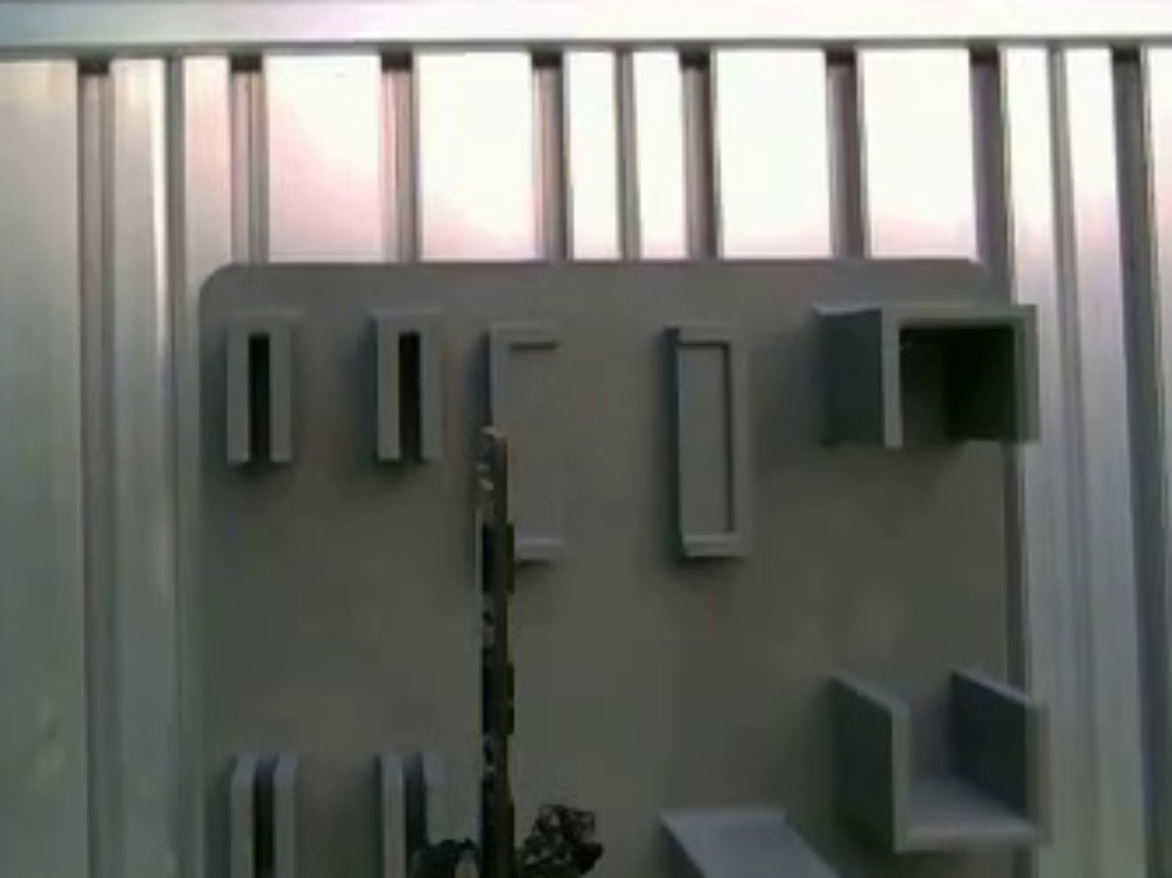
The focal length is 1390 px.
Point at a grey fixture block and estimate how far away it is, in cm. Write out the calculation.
Pixel: (974, 802)
Opposite edges: (834, 762), (1044, 762)
Apparent size = 1044 - 834 = 210 px
Real size ≈ 4.9 cm
Distance = focal length · real size / apparent size = 1390 · 4.9 / 210 = 32.4 cm
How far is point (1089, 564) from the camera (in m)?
0.36
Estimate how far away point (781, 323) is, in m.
0.36
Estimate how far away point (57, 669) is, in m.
0.35
